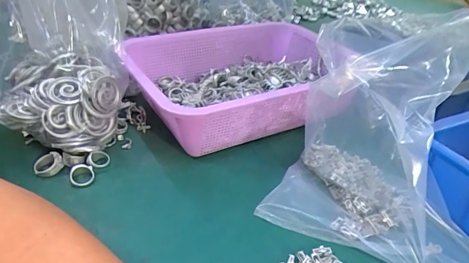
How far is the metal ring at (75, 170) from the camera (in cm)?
37.4
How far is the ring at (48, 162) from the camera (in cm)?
38.3
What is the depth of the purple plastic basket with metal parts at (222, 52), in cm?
50.1
